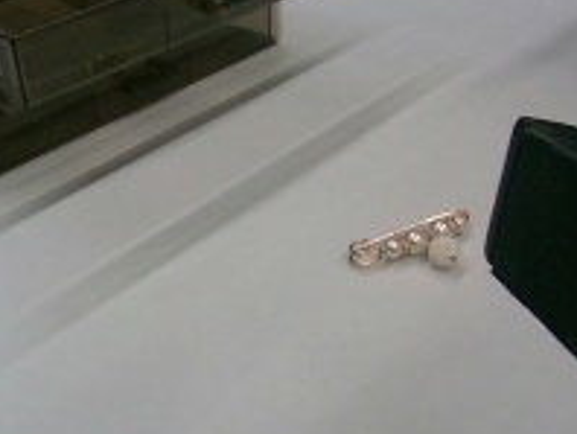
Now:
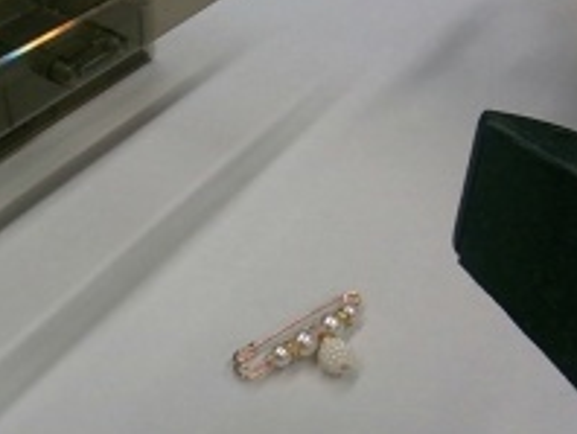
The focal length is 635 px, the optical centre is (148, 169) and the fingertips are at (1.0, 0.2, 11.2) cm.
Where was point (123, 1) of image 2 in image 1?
out of view
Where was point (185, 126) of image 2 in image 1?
[306, 91]
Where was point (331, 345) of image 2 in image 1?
[441, 242]
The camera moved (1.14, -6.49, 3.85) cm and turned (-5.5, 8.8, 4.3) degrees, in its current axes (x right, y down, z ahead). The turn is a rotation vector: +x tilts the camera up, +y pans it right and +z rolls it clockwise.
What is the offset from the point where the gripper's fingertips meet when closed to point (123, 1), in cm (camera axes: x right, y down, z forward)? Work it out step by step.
Match in image 1: out of view, so can't triangulate
Estimated depth ≈ 24.8 cm
Right of the camera = (x − centre x) × depth ÷ focal length = (123 − 148) × 24.8 ÷ 635 = -1.0 cm
Down from the camera = (y − centre y) × depth ÷ focal length = (1 − 169) × 24.8 ÷ 635 = -6.6 cm
Offset = (right, down, depth) − fingertips = (-1.0, -6.6, 24.8) − (1.0, 0.2, 11.2) = (-2.0, -6.8, 13.6) cm
Would the fingertips close on that exact spot? no
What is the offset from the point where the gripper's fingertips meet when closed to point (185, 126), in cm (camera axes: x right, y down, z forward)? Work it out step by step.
Match in image 1: (306, 91)
Lens distortion: small
Corrected for the turn = (306, 91) rotated by (5.5, -8.8, -4.3) degrees = (199, 23)
Shift in y = 23 − 126 = -103 px
Pixels from centre = 23 − 169 = -146 px
Depth = (focal length × move down − pixels from centre × move ahead) ÷ shift = (635 × (-6.49) − (-146) × 3.85) ÷ (-103) = (-4121.15 − (-562.1)) ÷ (-103) = -3559.05 ÷ (-103) = 34.6 cm
Right of the camera = (x − centre x) × depth ÷ focal length = (185 − 148) × 34.6 ÷ 635 = 2.0 cm
Down from the camera = (y − centre y) × depth ÷ focal length = (126 − 169) × 34.6 ÷ 635 = -2.3 cm
Offset = (right, down, depth) − fingertips = (2.0, -2.3, 34.6) − (1.0, 0.2, 11.2) = (1.0, -2.5, 23.4) cm
Would the fingertips close on that exact spot? no
